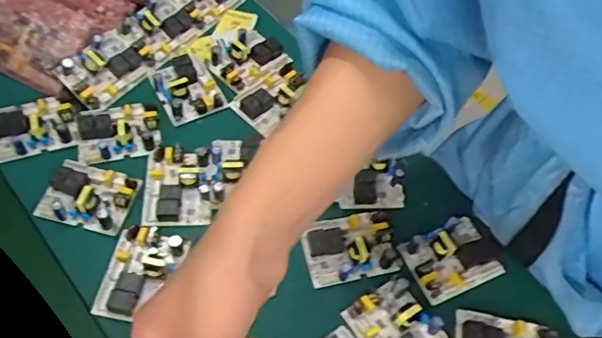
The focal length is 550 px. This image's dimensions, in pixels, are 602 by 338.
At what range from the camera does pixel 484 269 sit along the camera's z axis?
0.50 metres

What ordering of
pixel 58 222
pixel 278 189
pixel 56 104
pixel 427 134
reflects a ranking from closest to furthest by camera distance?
pixel 278 189, pixel 427 134, pixel 58 222, pixel 56 104

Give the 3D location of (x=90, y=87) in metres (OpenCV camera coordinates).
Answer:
(-0.217, -0.083, 0.567)

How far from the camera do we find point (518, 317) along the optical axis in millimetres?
485

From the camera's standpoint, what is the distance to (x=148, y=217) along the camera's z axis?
0.52 meters

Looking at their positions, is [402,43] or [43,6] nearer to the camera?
[402,43]

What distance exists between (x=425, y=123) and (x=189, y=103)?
0.30 m

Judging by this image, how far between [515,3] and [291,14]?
2.06 meters

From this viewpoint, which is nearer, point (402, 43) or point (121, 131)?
point (402, 43)

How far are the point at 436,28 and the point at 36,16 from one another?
46.9cm

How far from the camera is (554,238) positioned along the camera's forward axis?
41.0 cm

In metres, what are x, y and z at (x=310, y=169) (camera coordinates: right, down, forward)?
(0.005, 0.000, 0.322)

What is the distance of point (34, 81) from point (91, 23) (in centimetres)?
8.8

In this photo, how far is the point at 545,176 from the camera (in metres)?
0.39

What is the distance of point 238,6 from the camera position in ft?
2.27

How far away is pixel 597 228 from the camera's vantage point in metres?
0.38

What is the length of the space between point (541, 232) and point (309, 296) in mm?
198

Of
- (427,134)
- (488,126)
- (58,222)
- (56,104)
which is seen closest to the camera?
(427,134)

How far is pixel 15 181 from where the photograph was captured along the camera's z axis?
0.53m

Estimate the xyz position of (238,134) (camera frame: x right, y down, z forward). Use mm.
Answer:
(-65, -36, 574)

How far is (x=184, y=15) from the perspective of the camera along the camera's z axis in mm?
640

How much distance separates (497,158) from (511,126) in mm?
34
